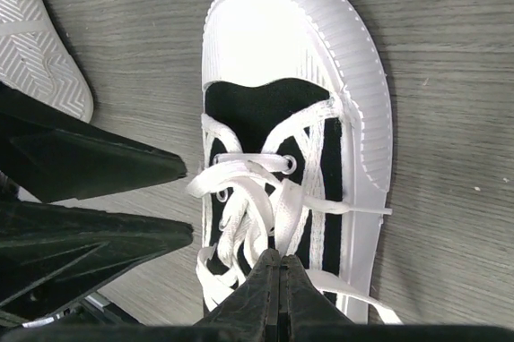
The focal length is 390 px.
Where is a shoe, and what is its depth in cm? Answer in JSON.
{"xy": [290, 185], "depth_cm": 16.2}
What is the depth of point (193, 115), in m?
0.267
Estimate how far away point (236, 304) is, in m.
0.092
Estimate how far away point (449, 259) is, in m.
0.185
